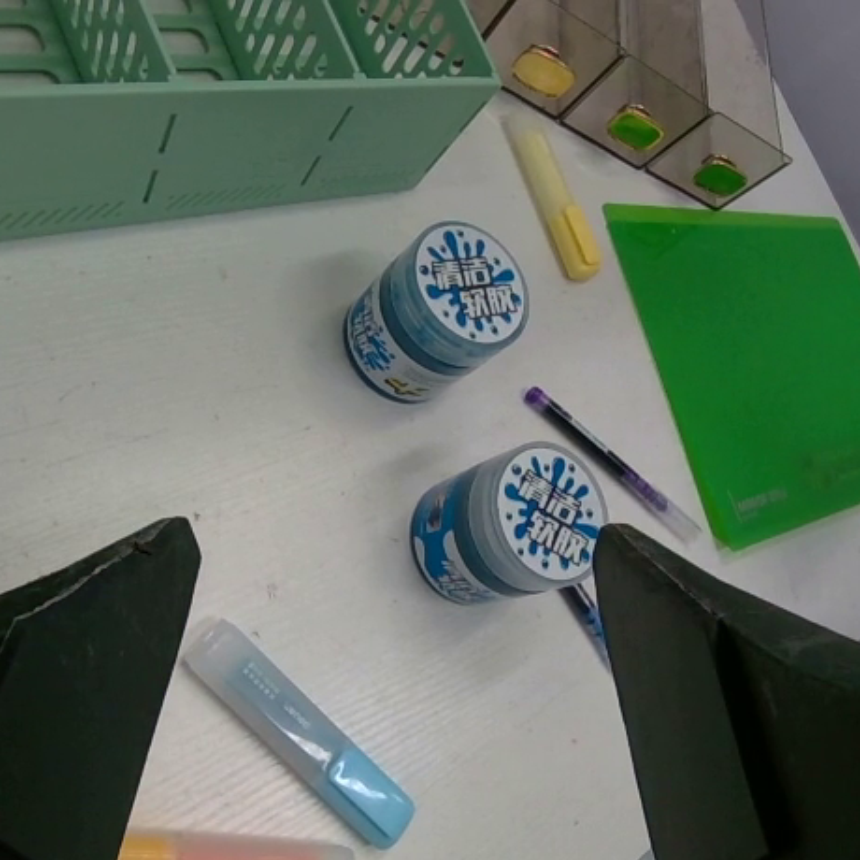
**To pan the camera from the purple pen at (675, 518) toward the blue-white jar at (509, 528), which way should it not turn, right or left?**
right

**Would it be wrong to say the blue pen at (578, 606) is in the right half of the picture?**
no

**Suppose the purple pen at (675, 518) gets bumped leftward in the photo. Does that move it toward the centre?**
yes

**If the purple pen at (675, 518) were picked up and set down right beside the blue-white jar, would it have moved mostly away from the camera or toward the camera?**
toward the camera

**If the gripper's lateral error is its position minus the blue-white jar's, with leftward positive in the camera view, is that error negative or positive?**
positive

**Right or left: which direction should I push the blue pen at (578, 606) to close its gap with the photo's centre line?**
left

